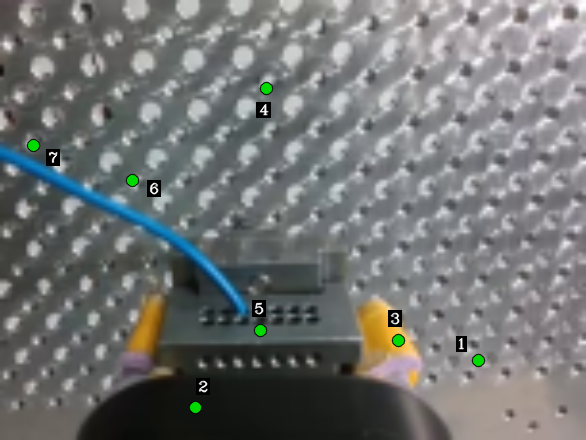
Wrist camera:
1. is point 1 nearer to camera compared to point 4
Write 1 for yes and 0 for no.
0
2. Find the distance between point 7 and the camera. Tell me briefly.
Around 22.9 centimeters.
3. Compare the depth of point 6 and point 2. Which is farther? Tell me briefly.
That's point 6.
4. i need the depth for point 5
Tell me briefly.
10.7 centimeters or so.
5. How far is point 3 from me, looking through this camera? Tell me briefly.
11.4 centimeters or so.
